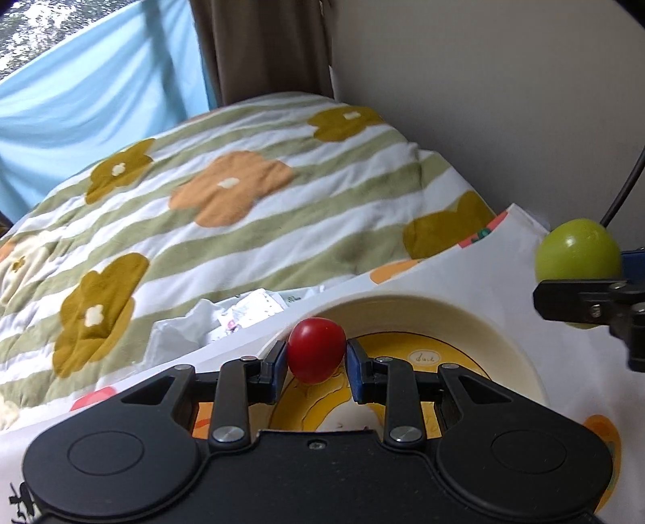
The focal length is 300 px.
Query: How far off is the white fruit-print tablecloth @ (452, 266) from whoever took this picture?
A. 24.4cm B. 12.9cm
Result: A
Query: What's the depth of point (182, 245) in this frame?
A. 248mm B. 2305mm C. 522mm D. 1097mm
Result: C
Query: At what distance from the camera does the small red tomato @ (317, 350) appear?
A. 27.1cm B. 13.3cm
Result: B
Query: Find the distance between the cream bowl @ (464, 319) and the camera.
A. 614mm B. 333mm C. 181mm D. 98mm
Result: C
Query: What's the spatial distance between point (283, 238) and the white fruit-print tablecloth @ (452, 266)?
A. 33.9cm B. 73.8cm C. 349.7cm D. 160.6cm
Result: A
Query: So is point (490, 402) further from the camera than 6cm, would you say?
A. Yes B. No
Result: A
